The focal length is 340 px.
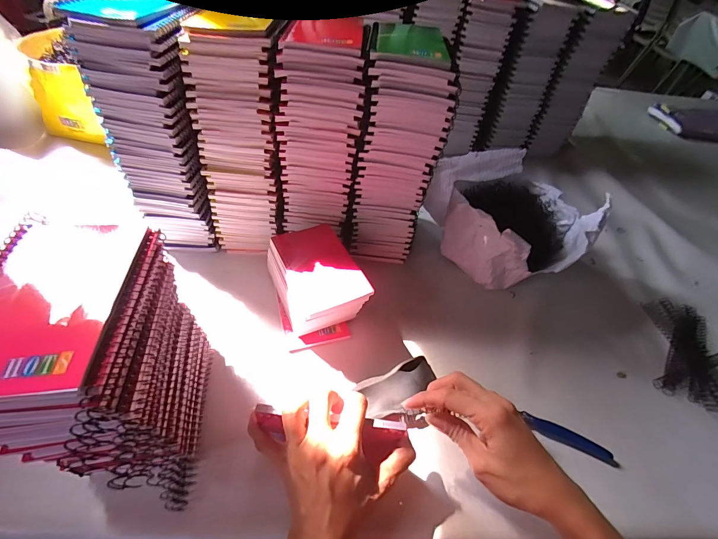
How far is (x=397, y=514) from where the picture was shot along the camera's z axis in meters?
0.32

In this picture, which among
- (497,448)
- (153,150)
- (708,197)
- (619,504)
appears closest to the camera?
(497,448)

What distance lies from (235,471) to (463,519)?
0.720 ft

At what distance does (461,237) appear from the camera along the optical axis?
0.51 m

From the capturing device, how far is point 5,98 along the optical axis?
703mm

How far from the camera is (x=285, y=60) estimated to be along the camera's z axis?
33.7 cm

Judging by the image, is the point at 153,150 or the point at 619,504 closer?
the point at 619,504

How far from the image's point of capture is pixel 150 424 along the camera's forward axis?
0.809 feet

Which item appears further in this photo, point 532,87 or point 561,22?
point 532,87

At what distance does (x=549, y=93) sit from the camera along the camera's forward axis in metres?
0.70

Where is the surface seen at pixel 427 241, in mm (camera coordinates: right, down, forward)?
(113, -47, 561)

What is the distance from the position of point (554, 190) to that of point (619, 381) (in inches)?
11.49

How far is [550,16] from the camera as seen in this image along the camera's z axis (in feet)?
2.04

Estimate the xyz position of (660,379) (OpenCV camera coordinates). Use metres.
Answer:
(0.381, 0.139, 0.430)

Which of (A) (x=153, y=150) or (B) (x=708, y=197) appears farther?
(B) (x=708, y=197)

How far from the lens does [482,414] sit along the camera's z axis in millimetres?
268

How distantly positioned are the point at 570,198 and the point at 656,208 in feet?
0.68

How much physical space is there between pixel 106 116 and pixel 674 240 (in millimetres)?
882

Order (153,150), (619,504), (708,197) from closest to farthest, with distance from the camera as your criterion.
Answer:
(619,504) < (153,150) < (708,197)

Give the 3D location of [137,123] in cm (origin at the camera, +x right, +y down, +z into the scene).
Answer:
(-25.0, -16.5, 38.3)

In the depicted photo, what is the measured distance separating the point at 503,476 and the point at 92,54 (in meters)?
0.53

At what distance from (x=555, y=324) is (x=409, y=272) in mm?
217

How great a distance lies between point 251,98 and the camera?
369 millimetres
